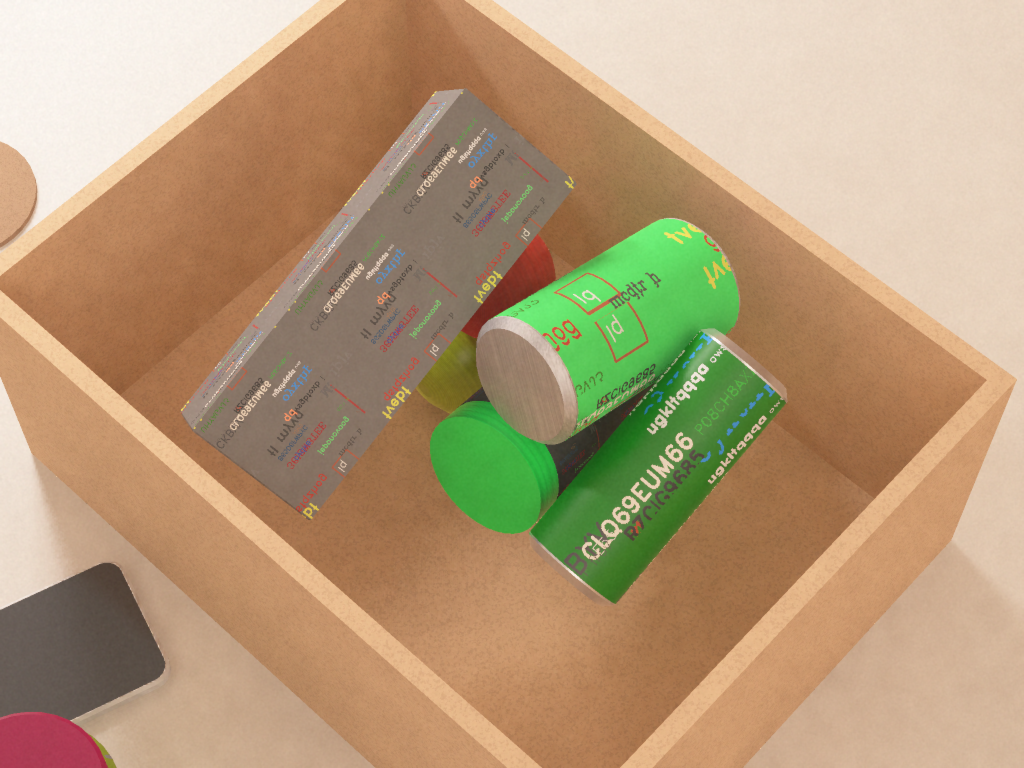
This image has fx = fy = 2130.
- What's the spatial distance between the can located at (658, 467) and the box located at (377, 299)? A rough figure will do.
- 15 centimeters
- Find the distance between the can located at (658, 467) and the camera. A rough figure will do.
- 98 centimeters
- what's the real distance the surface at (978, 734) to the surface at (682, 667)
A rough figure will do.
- 15 centimeters
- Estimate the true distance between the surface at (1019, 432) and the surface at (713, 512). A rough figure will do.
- 18 centimeters
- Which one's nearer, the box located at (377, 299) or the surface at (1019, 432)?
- the box located at (377, 299)
